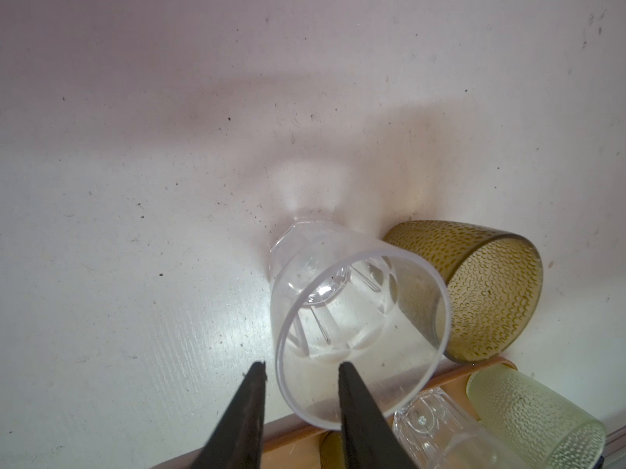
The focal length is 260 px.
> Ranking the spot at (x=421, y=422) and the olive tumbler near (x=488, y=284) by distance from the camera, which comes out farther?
the spot at (x=421, y=422)
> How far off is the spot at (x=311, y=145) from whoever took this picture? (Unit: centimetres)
17.2 centimetres
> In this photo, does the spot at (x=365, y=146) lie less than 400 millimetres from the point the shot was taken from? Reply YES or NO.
YES
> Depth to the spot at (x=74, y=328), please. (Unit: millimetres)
157 millimetres
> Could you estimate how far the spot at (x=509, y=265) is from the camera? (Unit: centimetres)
16.9 centimetres
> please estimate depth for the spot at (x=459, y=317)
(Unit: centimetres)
18.6 centimetres
